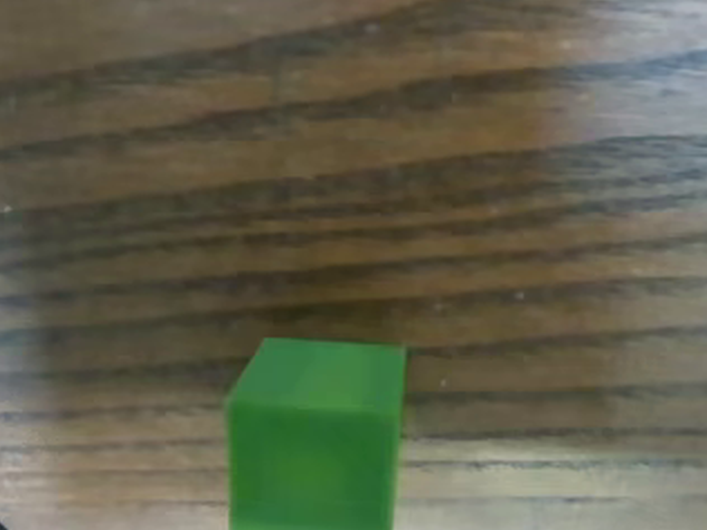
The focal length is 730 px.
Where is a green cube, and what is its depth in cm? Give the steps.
Position in the image: (316, 446)
Edges: (228, 437), (396, 451)
Size in pixels = √((396 − 228)² + (451 − 437)²) = 169 px
True size ≈ 2.5 cm
Distance = focal length × true size ÷ size in pixels = 730 × 2.5 ÷ 169 = 10.8 cm
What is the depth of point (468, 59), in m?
0.113
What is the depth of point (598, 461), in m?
0.135
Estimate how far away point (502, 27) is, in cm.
11.1
